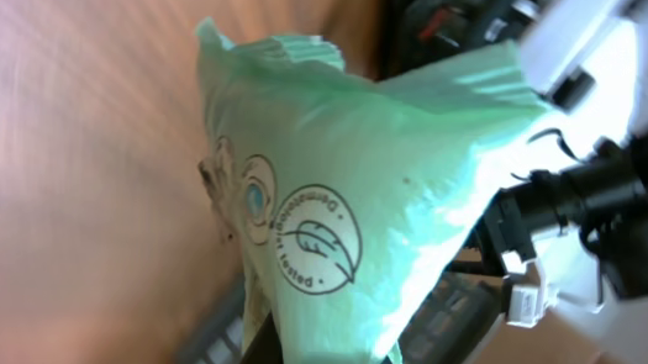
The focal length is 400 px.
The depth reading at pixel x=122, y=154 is 0.226 m.
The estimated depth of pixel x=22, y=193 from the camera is 0.189 m.
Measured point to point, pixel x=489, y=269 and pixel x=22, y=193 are 0.328 m apart.
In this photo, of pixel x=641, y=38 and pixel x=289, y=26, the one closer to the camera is pixel x=289, y=26.
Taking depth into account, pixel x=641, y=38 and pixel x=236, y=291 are 0.547 m apart.
